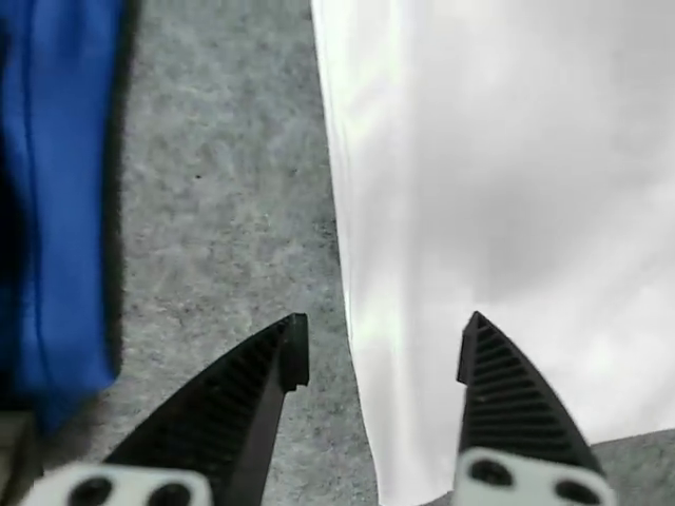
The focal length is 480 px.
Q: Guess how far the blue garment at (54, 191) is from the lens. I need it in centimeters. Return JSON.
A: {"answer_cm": 11.6}
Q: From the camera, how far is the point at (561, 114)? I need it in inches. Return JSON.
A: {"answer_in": 4.7}
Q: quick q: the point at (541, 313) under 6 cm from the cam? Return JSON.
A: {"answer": false}
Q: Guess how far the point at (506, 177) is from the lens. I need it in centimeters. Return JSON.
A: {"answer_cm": 12.7}
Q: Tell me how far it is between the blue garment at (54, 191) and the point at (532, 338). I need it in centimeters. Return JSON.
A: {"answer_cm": 14.1}
